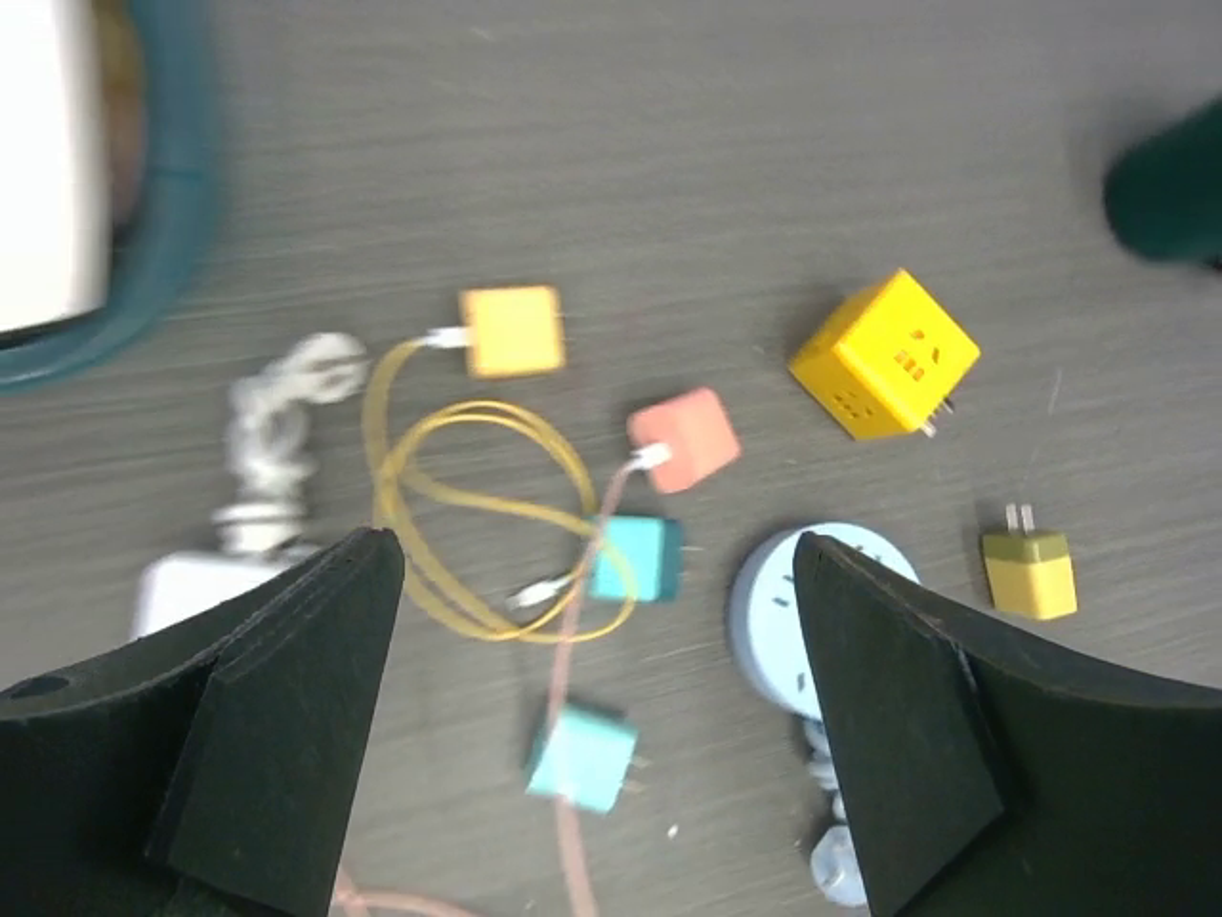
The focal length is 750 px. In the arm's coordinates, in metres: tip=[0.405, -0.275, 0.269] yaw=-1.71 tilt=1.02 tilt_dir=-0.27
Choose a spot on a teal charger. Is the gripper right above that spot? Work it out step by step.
Teal charger: pixel (652, 543)
Where the gripper would land: (505, 557)
Gap right in the image ~ 0.069 m
Gap up in the image ~ 0.007 m
Image right, in the arm's axes = (cos(yaw), sin(yaw)) = (cos(-1.71), sin(-1.71)) = (-0.139, -0.990)
Image up, in the arm's axes = (-sin(yaw), cos(yaw)) = (0.990, -0.139)
Move = gap right * image right + gap up * image up = 0.069 * (-0.139, -0.990) + 0.007 * (0.990, -0.139) = (-0.003, -0.069) m
Goal = tip + move = (0.405, -0.275) + (-0.003, -0.069) = (0.402, -0.344) m
Distance to move = sqrt((-0.003)**2 + (-0.069)**2) = 0.069 m
Lined up (within 0.02 m)? 0.069 >= 0.02, so no
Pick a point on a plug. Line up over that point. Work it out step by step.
Plug: pixel (1028, 564)
Where the gripper would land: (505, 557)
Gap right in the image ~ 0.274 m
Gap up in the image ~ -0.004 m
Image right, in the arm's axes = (cos(yaw), sin(yaw)) = (cos(-1.71), sin(-1.71)) = (-0.139, -0.990)
Image up, in the arm's axes = (-sin(yaw), cos(yaw)) = (0.990, -0.139)
Move = gap right * image right + gap up * image up = 0.274 * (-0.139, -0.990) + (-0.004) * (0.990, -0.139) = (-0.042, -0.271) m
Goal = tip + move = (0.405, -0.275) + (-0.042, -0.271) = (0.363, -0.546) m
Distance to move = sqrt((-0.042)**2 + (-0.271)**2) = 0.274 m
Already lined up (within 0.02 m)? 0.274 >= 0.02, so no
